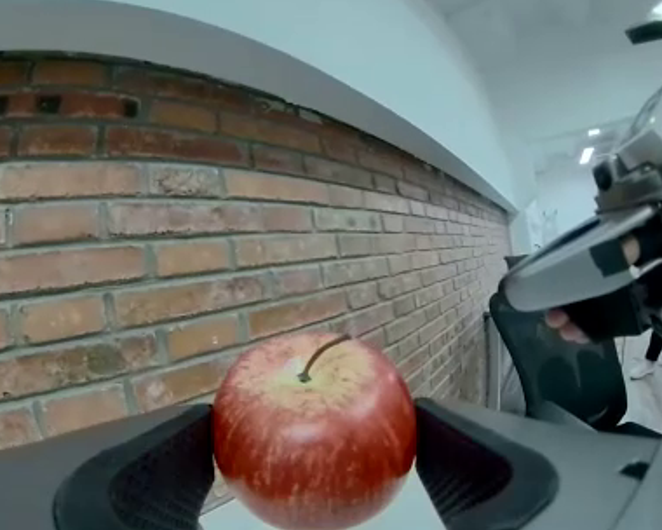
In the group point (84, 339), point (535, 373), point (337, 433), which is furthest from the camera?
point (535, 373)

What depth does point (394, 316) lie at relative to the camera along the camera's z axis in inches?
26.27

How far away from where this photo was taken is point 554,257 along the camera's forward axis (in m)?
0.122

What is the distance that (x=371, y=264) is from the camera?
0.627 metres

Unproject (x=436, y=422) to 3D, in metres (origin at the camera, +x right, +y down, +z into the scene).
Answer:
(0.032, 0.046, 0.067)

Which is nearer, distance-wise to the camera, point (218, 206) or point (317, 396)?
point (317, 396)

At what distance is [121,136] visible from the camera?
0.919 feet

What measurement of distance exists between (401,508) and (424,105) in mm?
904

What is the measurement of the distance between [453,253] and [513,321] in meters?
0.361

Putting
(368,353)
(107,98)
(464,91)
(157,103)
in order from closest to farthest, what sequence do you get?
(368,353) < (107,98) < (157,103) < (464,91)

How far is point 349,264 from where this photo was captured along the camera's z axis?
0.568 meters

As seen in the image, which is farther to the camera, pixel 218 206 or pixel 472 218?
pixel 472 218

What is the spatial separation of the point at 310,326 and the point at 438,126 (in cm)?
70.6

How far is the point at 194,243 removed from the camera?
345 millimetres

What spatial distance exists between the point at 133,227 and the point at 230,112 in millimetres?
260

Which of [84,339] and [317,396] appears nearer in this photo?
[317,396]

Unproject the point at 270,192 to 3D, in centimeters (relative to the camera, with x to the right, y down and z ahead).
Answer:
(-10.5, -12.9, 45.0)

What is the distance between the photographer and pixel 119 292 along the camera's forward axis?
266 mm

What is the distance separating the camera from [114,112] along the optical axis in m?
0.272

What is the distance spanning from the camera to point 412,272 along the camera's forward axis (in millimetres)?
762

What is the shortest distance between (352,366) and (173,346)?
31.9 cm

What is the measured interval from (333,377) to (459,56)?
2.075 metres

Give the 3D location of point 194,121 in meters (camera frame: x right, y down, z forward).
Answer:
(-0.211, -0.230, 0.359)
